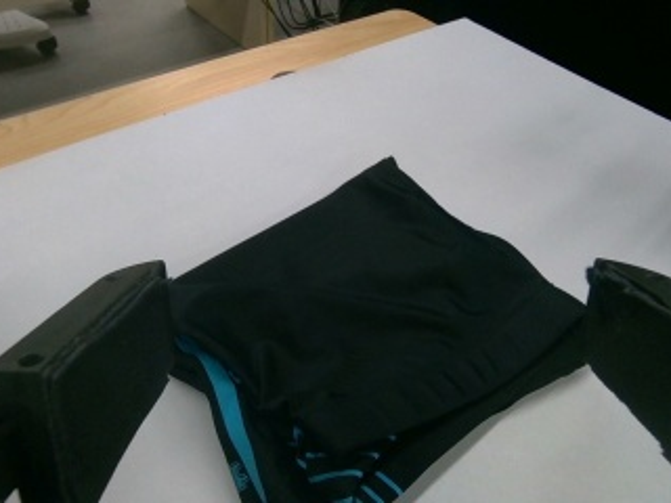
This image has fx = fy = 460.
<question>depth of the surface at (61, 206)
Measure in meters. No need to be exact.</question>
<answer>The camera is 0.30 m from the surface at (61, 206).</answer>
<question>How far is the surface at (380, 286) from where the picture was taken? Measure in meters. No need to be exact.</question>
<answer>It's about 0.25 m away.</answer>
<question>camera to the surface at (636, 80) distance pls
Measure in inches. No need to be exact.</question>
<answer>Around 34 in.</answer>
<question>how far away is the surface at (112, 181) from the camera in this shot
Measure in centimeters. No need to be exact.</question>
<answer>It's 32 cm away.</answer>
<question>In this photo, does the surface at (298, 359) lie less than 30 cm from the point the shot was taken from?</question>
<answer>Yes.</answer>
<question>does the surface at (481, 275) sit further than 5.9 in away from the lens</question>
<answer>Yes.</answer>
